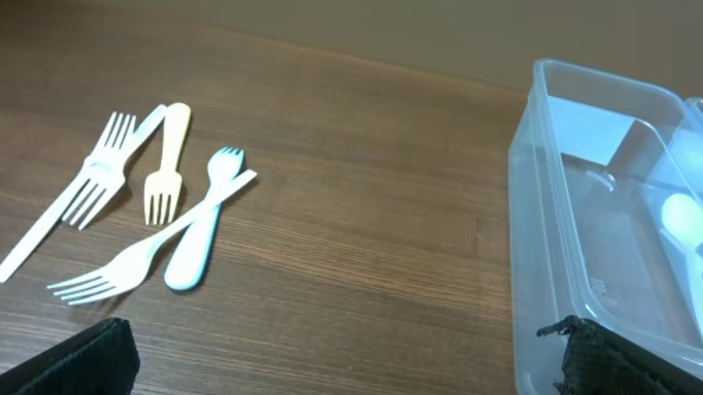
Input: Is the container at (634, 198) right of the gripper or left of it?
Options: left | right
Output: right
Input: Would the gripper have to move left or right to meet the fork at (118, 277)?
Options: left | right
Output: left
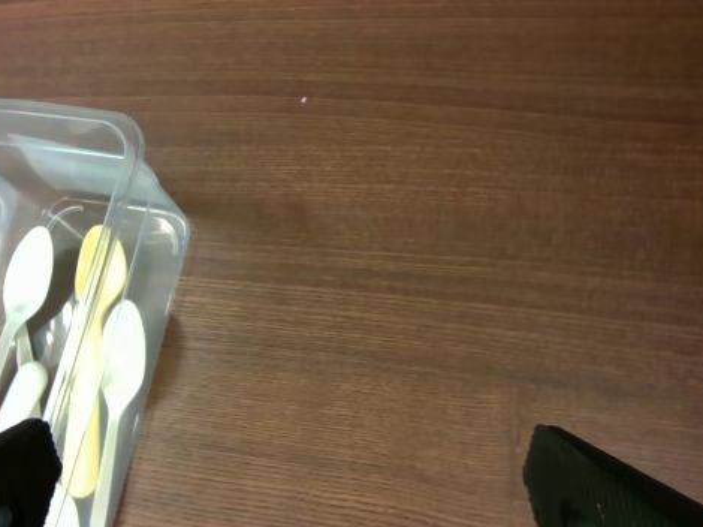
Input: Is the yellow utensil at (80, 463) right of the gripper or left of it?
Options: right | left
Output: left
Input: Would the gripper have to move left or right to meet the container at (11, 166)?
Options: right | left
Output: left
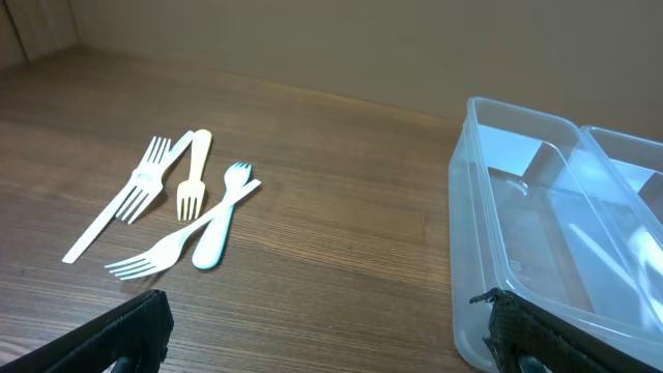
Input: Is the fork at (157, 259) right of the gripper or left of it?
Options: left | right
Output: left
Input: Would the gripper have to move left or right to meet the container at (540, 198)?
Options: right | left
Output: right
